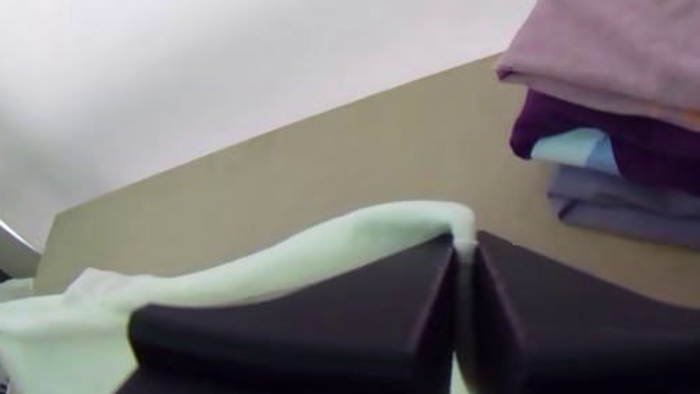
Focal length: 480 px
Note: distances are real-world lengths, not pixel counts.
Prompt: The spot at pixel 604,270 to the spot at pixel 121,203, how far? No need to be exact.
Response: Around 0.59 metres.

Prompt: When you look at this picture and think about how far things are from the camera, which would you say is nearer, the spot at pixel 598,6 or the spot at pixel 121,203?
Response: The spot at pixel 598,6 sits closer.

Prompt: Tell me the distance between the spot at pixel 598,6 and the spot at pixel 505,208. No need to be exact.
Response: ~0.14 metres

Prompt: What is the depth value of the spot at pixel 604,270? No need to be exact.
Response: It's 0.23 metres away.

